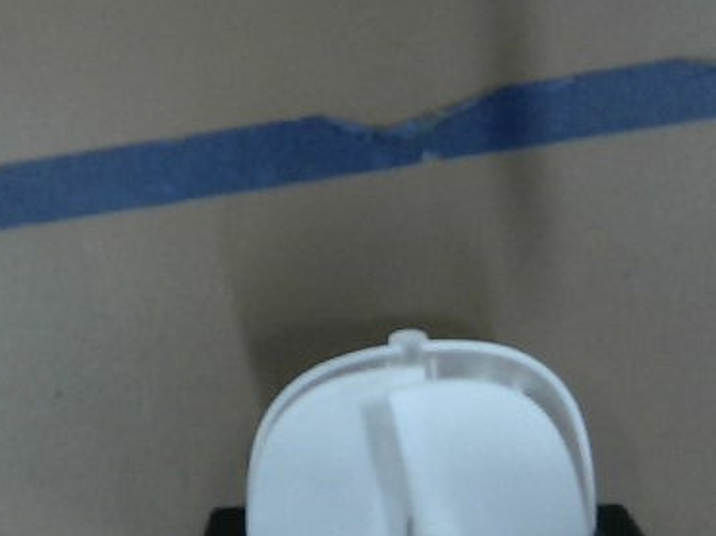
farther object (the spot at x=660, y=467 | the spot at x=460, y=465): spot at x=660, y=467
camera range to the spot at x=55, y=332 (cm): 14.4
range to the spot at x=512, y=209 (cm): 14.0
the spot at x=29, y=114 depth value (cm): 13.0
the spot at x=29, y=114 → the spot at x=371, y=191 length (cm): 5.2
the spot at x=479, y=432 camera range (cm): 13.3
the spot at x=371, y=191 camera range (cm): 13.8
